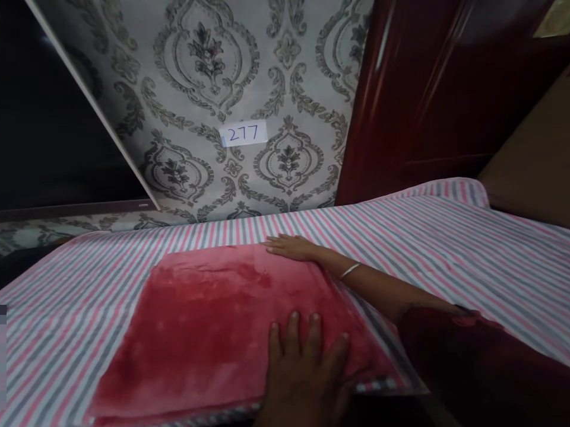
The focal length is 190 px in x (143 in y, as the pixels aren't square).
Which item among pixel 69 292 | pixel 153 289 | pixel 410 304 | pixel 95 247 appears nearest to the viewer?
pixel 410 304

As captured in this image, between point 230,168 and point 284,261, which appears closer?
point 284,261

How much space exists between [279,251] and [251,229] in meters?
0.193

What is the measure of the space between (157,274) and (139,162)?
0.416 meters

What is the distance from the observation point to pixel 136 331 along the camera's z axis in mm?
260

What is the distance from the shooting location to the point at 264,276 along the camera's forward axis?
1.215ft

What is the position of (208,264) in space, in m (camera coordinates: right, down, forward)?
(-0.164, 0.146, 0.389)

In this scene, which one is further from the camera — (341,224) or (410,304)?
(341,224)

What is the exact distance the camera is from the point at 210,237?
567 mm

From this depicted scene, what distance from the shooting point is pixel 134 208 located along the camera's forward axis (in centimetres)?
58.4

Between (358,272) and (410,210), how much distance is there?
1.590ft

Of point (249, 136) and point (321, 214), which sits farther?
point (321, 214)

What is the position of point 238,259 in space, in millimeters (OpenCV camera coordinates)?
(-104, 135, 411)

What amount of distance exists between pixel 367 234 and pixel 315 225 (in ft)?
0.471

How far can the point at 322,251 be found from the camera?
16.40 inches

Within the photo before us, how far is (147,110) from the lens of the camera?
16.47 inches

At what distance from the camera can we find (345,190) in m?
0.719

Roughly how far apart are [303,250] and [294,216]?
0.253 meters

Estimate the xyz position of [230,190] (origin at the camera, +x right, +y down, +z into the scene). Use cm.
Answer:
(-18.6, -10.3, 62.7)

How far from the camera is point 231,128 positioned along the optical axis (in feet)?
1.634

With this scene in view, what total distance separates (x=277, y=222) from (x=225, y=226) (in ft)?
0.577

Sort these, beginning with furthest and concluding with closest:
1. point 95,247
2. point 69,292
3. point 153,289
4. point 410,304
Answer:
point 95,247 → point 69,292 → point 153,289 → point 410,304

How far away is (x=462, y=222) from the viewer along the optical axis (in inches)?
25.82
